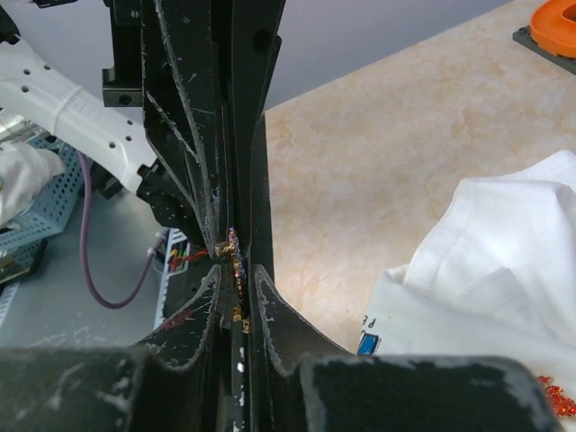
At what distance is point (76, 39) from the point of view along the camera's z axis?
2.035 feet

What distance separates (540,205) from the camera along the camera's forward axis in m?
0.33

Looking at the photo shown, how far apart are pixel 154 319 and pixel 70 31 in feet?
1.62

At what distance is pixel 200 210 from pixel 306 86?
0.62m

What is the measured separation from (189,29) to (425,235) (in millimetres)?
348

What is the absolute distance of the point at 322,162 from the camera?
549 mm

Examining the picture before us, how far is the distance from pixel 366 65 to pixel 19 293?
0.72 metres

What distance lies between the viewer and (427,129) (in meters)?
0.51

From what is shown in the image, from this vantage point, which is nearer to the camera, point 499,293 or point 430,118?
point 499,293

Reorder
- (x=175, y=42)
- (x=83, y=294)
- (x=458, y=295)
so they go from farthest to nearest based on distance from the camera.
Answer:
(x=83, y=294), (x=458, y=295), (x=175, y=42)

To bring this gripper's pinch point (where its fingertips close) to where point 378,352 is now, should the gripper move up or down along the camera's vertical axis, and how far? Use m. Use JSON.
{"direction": "down", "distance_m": 0.091}

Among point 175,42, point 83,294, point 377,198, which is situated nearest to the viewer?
point 175,42

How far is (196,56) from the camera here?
0.434 ft

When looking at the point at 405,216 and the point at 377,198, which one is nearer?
the point at 405,216

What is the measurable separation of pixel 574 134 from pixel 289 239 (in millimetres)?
318

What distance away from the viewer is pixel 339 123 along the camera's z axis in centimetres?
58.3

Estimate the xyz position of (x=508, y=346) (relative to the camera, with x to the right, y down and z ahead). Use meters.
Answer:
(0.147, 0.087, 0.272)

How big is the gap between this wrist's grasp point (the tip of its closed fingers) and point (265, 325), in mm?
62

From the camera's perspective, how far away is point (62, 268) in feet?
2.12

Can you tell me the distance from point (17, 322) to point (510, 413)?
29.80 inches

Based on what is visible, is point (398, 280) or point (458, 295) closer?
point (458, 295)

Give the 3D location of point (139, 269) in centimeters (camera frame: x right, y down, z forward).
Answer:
(-22.2, 8.0, 56.5)

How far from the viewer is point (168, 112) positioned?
0.16 metres

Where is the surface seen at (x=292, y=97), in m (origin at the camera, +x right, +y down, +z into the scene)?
(0.008, -0.224, 0.741)

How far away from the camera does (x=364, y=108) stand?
583mm

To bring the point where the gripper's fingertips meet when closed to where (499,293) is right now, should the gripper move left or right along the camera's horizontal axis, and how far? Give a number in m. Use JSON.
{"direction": "right", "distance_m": 0.172}

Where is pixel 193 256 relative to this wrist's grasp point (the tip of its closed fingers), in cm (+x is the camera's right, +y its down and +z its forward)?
(-11.1, 3.4, 37.2)
